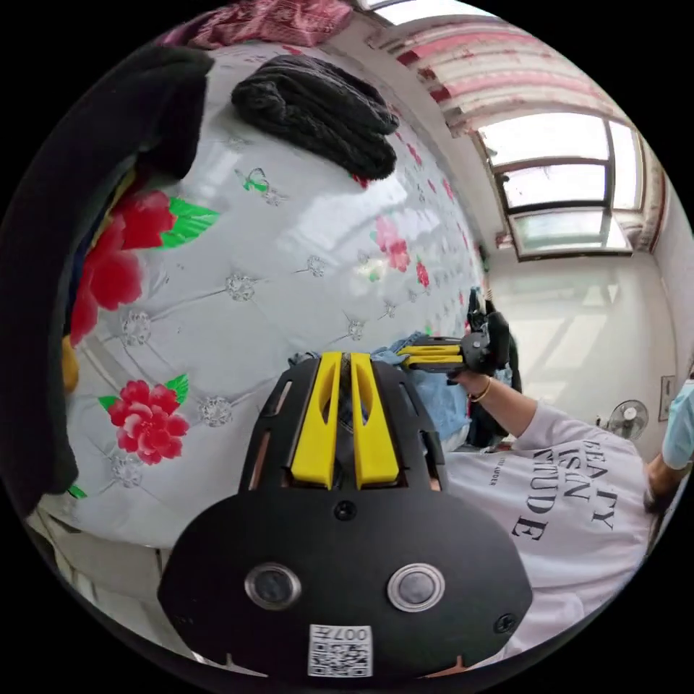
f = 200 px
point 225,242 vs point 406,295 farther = point 406,295
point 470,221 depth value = 189.0 cm
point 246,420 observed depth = 23.2 cm
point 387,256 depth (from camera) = 48.4 cm
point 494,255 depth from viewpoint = 231.4 cm
